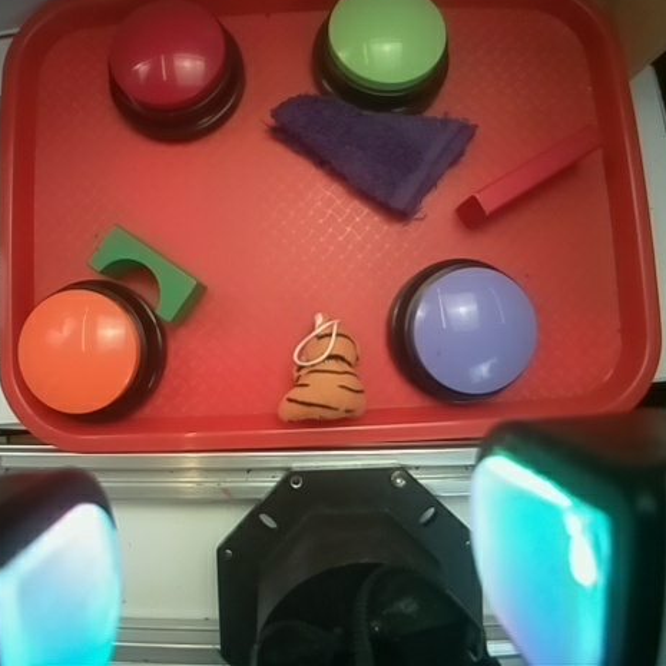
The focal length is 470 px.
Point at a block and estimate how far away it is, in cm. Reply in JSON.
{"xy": [529, 181], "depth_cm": 28.0}
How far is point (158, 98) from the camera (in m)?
0.289
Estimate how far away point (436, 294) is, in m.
0.270
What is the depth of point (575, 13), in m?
0.304
